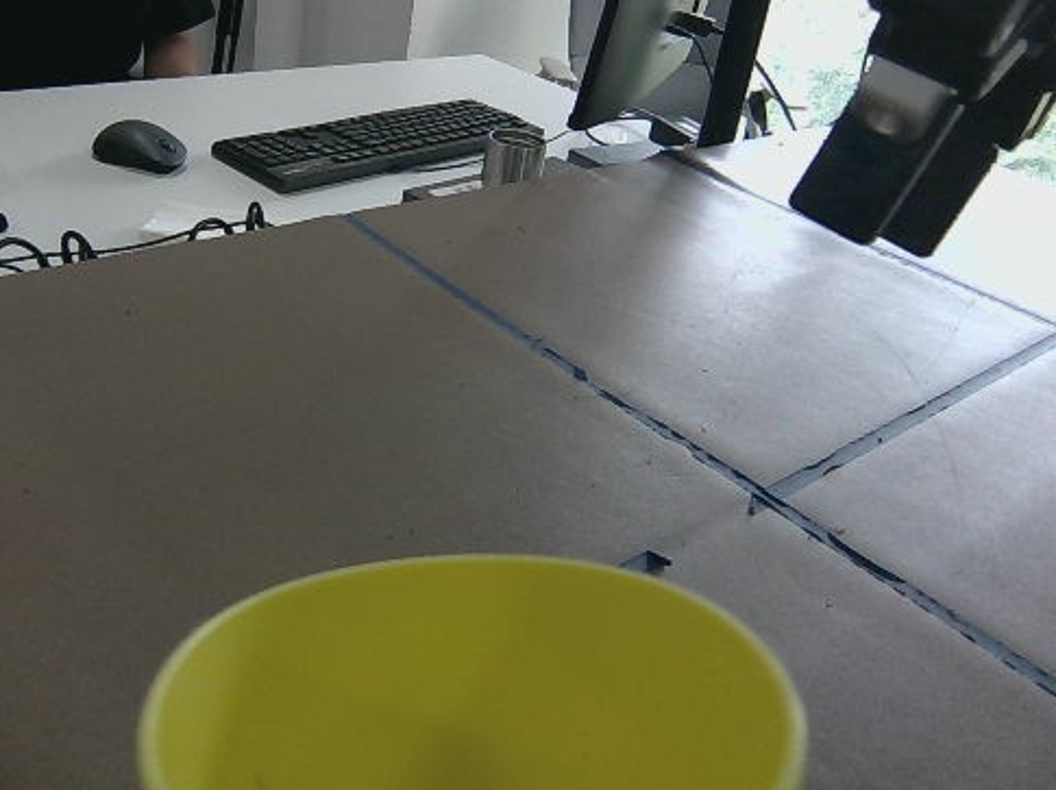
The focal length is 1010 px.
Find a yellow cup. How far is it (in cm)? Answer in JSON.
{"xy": [436, 695], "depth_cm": 17.0}
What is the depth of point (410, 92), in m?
1.48
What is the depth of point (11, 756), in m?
0.35
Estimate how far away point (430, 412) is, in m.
0.57
